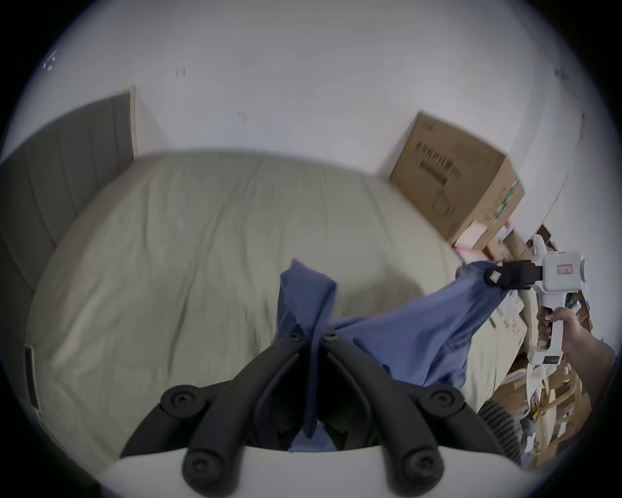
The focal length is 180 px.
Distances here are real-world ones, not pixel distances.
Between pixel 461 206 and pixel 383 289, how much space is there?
0.61 metres

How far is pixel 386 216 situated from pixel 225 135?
0.82 metres

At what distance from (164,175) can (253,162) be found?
1.213ft

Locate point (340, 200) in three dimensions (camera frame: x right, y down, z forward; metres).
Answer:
(0.107, -0.178, 0.646)

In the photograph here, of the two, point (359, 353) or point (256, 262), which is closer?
point (359, 353)

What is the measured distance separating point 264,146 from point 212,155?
260 mm

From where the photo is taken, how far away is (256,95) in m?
0.61

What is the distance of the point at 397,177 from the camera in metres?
1.02

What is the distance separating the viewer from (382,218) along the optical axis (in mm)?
647

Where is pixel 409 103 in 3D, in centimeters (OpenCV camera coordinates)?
(55.4, -82.4, 72.2)

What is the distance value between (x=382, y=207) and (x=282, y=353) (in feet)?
2.49

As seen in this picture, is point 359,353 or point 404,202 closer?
point 359,353

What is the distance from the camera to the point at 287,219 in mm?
481

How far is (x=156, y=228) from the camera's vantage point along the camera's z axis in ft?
1.11

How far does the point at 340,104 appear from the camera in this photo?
2.347 feet

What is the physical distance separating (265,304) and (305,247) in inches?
6.79

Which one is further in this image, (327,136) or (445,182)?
(327,136)

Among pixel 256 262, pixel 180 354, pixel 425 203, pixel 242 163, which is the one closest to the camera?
pixel 180 354

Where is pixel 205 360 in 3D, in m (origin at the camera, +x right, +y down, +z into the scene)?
(-0.154, 0.161, 0.208)

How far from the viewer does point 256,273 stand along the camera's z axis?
1.118 ft

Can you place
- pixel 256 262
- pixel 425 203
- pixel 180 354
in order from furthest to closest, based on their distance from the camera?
pixel 425 203
pixel 256 262
pixel 180 354

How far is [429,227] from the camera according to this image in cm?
75.0

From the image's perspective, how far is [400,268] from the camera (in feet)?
1.54
